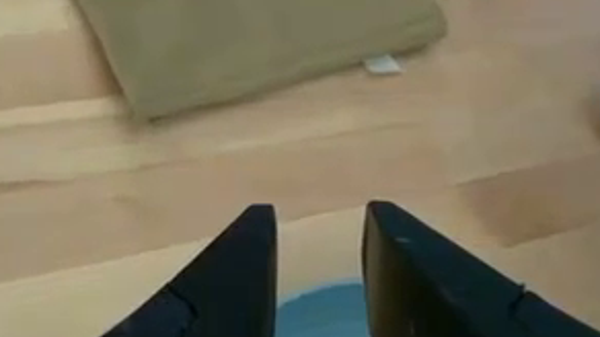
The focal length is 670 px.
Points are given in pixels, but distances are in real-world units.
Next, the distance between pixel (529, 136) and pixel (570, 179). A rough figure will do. That's roughly 4 centimetres.
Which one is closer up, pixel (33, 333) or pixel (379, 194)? Pixel (33, 333) sits closer.
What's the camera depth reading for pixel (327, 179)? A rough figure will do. The camera is 42 centimetres from pixel (327, 179).
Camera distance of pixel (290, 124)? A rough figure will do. Pixel (290, 124) sits about 42 centimetres away.
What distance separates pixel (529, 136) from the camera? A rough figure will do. I'd say 49 centimetres.
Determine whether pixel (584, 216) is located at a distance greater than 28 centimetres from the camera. Yes.
